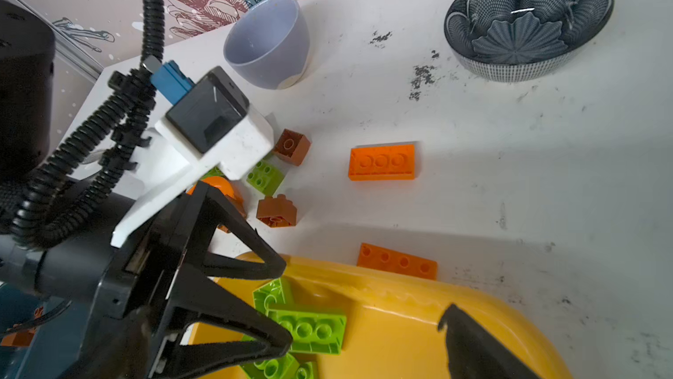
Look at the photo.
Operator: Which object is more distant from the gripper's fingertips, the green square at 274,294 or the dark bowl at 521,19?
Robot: dark bowl
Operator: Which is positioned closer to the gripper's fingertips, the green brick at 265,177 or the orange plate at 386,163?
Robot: orange plate
